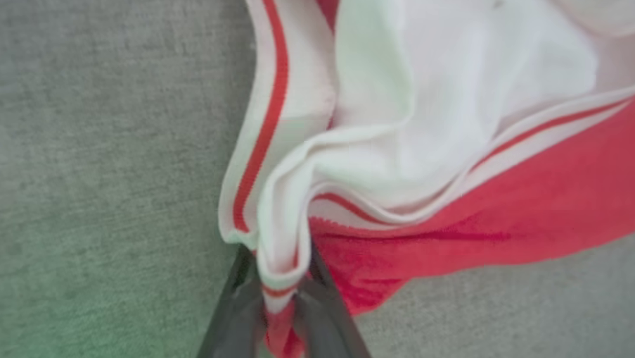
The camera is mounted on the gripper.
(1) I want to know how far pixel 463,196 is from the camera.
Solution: approximately 0.105 meters
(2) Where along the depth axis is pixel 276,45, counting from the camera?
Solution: approximately 0.082 meters
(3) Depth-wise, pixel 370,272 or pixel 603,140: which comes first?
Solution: pixel 370,272
